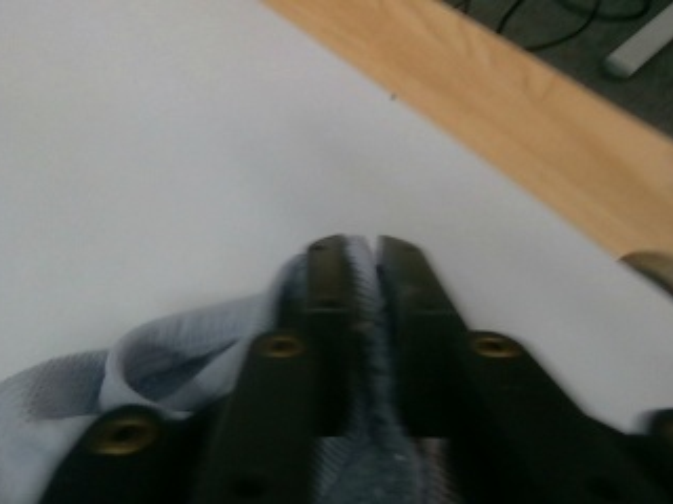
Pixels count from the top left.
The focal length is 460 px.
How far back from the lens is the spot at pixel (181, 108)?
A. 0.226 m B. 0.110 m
A.
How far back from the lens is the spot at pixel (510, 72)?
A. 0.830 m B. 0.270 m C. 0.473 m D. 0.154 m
B.
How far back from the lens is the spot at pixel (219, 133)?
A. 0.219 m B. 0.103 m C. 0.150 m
A.
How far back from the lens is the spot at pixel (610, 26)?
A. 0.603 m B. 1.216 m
B.
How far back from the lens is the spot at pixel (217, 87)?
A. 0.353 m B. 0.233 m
B.
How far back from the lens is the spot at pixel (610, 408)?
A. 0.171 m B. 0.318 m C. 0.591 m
A.
